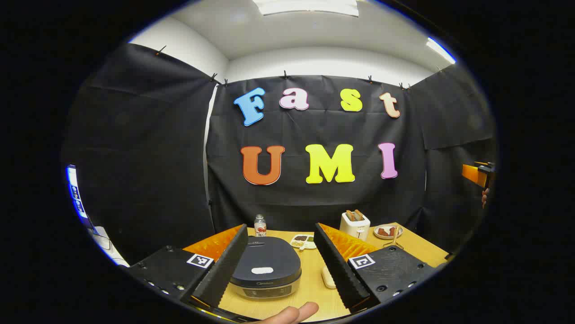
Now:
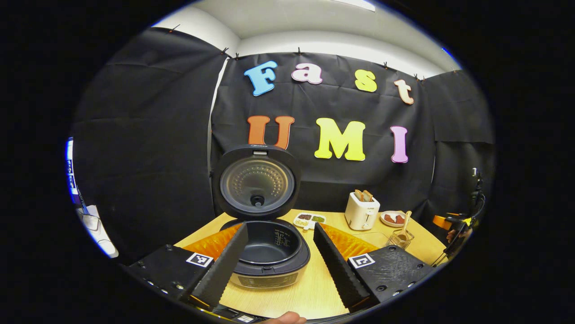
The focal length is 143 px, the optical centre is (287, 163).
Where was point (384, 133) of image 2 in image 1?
[372, 152]
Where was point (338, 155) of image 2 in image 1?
[329, 179]
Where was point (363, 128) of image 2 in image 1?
[351, 150]
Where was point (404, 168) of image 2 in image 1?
[394, 183]
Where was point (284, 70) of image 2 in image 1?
[272, 97]
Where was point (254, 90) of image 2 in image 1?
[245, 120]
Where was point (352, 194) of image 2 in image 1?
[344, 214]
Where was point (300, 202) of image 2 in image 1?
[296, 226]
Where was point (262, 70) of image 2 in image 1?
[251, 98]
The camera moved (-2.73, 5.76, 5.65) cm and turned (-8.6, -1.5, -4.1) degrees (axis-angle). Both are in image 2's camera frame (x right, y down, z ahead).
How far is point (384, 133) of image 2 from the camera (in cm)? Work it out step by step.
Match in image 1: (372, 152)
Lens distortion: too large to triangulate
Depth by eye ~ 84.1 cm
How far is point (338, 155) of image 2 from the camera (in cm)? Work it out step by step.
Match in image 1: (329, 179)
Lens distortion: small
With the camera's turn undone = (329, 179) rotated by (8.6, 1.5, 4.1) degrees = (332, 161)
Parallax in x = 332 - 338 = -6 px, too small to triangulate
Depth by eye ~ 90.4 cm
